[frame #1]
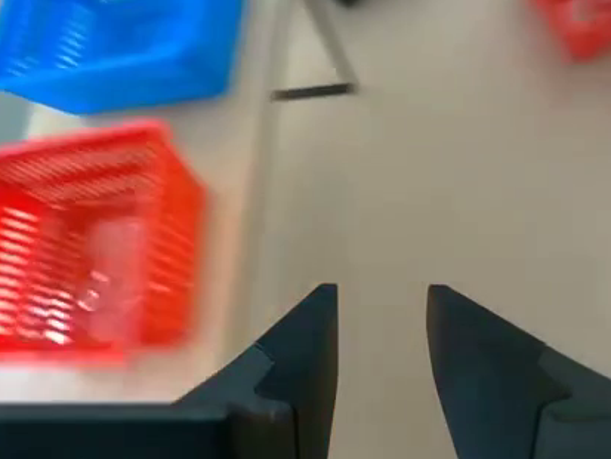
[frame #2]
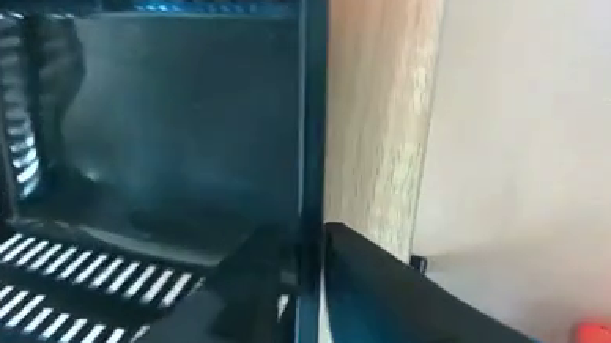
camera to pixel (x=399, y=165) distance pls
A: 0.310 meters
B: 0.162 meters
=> B
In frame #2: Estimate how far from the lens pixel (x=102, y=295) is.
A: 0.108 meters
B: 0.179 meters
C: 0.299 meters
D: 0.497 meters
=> B
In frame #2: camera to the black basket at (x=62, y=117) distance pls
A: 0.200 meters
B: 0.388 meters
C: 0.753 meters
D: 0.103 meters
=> A
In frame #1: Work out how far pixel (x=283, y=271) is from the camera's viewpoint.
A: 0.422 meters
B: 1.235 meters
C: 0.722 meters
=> A
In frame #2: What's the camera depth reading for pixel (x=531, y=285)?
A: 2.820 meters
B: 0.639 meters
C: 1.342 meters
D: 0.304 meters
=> D
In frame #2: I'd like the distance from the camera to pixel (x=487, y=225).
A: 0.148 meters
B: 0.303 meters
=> B
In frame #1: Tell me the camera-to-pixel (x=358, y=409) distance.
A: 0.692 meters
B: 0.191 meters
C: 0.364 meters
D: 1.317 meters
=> C
